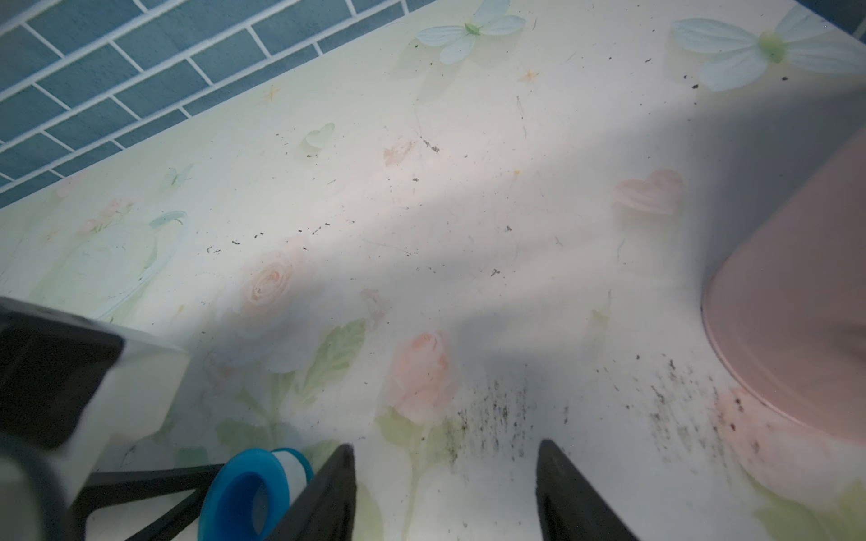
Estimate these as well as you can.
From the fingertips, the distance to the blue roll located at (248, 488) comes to 0.143 meters.
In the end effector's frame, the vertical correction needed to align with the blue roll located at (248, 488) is 0.086 meters down.
